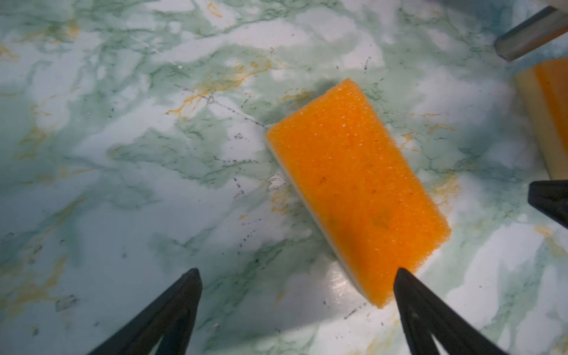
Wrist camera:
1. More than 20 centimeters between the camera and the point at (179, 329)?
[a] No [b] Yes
[a] No
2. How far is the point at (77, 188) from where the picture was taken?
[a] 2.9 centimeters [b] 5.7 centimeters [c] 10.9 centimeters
[c] 10.9 centimeters
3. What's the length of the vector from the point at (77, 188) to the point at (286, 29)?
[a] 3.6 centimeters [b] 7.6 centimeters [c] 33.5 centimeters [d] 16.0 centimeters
[d] 16.0 centimeters
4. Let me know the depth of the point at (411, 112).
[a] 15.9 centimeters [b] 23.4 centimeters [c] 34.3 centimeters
[a] 15.9 centimeters
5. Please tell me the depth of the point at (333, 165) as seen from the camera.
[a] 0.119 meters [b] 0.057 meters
[a] 0.119 meters
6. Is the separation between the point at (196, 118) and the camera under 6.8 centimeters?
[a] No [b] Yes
[a] No
